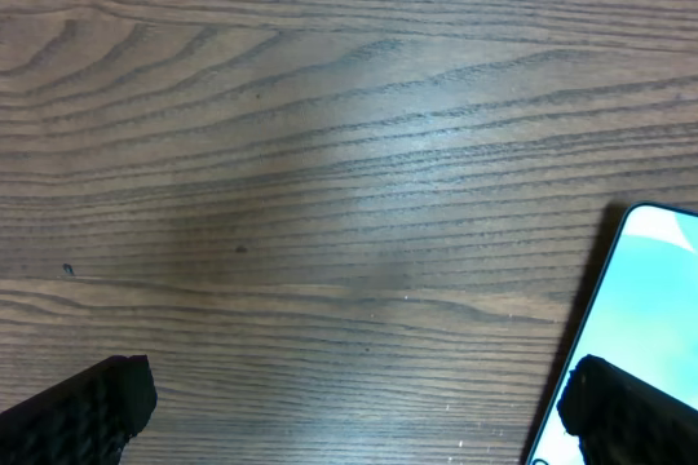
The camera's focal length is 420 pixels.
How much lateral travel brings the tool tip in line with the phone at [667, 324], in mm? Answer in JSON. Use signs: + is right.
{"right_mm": 168}
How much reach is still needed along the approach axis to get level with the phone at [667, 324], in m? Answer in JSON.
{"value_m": 0.101}
